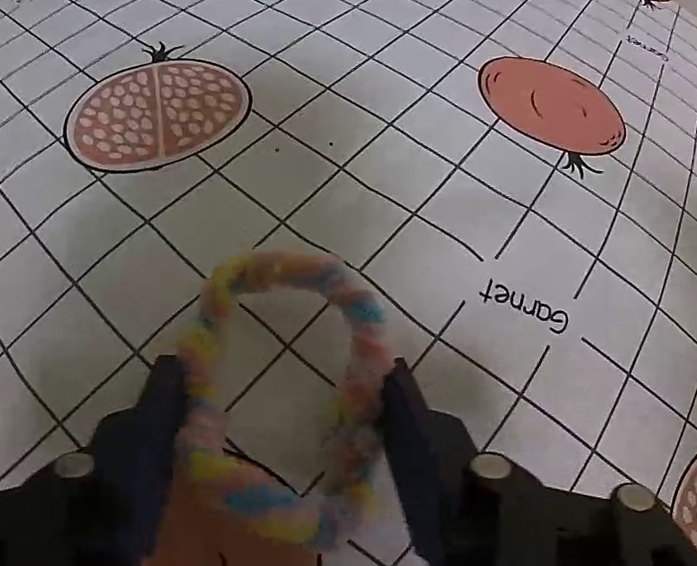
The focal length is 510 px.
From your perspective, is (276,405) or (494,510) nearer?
(494,510)

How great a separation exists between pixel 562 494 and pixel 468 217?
0.343 ft

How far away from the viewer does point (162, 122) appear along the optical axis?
0.169m

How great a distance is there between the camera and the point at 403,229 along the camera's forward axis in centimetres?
15.8

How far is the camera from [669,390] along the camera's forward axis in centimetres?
14.3

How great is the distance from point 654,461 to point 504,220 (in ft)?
0.310

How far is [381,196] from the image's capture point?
164mm

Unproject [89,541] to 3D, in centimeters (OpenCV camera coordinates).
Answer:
(-3.7, 4.0, 6.2)

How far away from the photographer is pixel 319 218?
15.7 cm

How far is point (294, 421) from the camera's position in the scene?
0.414ft

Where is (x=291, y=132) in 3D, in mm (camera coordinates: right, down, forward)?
(-19, -53, 173)

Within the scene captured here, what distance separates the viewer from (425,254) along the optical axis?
6.12 inches

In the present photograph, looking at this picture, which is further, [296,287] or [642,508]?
[296,287]

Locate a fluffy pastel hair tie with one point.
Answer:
[280,401]

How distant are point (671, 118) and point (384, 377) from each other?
212mm

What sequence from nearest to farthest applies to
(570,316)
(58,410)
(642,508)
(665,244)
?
(642,508) < (58,410) < (570,316) < (665,244)

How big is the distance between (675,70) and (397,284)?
23.8 cm

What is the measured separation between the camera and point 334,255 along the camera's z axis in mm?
151
